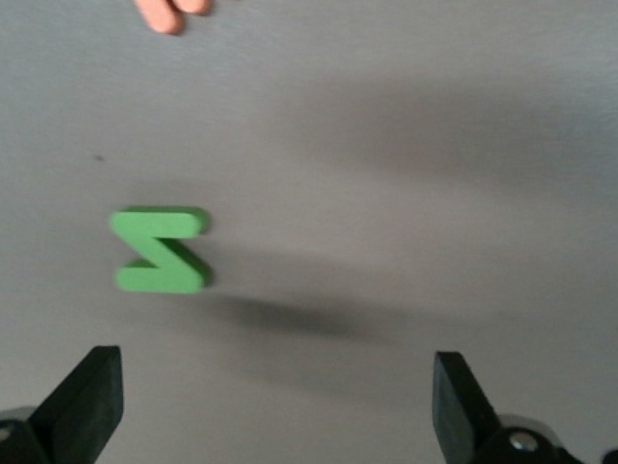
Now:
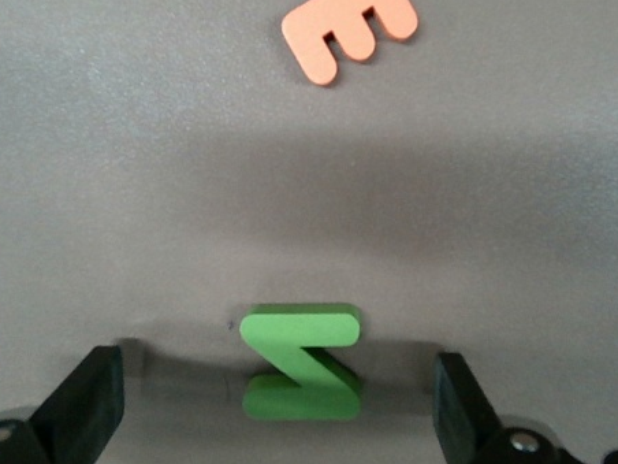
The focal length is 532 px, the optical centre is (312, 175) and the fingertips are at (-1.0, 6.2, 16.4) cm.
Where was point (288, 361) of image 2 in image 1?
[147, 248]
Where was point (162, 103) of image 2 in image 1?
[48, 46]
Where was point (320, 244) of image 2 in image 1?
[172, 159]
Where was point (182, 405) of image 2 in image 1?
[74, 279]
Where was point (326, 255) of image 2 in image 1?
[177, 168]
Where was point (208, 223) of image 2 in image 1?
[88, 140]
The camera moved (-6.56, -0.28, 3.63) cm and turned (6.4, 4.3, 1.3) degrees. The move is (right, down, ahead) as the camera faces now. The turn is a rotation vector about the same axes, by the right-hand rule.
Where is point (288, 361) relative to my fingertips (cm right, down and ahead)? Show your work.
Same point in image 1: (147, 248)
Lens distortion: small
Without the rotation = (147, 248) rotated by (-6.4, -4.3, -1.3) degrees = (100, 317)
Shift in x = 100 − 288 = -188 px
Pixels from centre = 100 − 312 = -212 px
Depth = (focal length × move right − pixels from centre × move ahead) ÷ shift = (532 × (-6.56) − (-212) × 3.63) ÷ (-188) = (-3489.92 − (-769.56)) ÷ (-188) = -2720.36 ÷ (-188) = 14.5 cm
Right of the camera = (x − centre x) × depth ÷ focal length = (288 − 312) × 14.5 ÷ 532 = -0.7 cm
Down from the camera = (y − centre y) × depth ÷ focal length = (361 − 175) × 14.5 ÷ 532 = 5.1 cm
Offset = (right, down, depth) − fingertips = (-0.7, 5.1, 14.5) − (-1.0, 6.2, 16.4) = (0.3, -1.1, -1.9) cm
Would closing now pinch that exact spot? maybe
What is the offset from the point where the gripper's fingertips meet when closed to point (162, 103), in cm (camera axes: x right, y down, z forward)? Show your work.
Same point in image 1: (48, 46)
Lens distortion: small
Without the rotation = (48, 46) rotated by (-6.4, -4.3, -1.3) degrees = (0, 110)
Shift in x = 0 − 162 = -162 px
Pixels from centre = 0 − 312 = -312 px
Depth = (focal length × move right − pixels from centre × move ahead) ÷ shift = (532 × (-6.56) − (-312) × 3.63) ÷ (-162) = (-3489.92 − (-1132.56)) ÷ (-162) = -2357.36 ÷ (-162) = 14.6 cm
Right of the camera = (x − centre x) × depth ÷ focal length = (162 − 312) × 14.6 ÷ 532 = -4.1 cm
Down from the camera = (y − centre y) × depth ÷ focal length = (103 − 175) × 14.6 ÷ 532 = -2.0 cm
Offset = (right, down, depth) − fingertips = (-4.1, -2.0, 14.6) − (-1.0, 6.2, 16.4) = (-3.1, -8.2, -1.8) cm
Would closing now pinch that exact spot? no
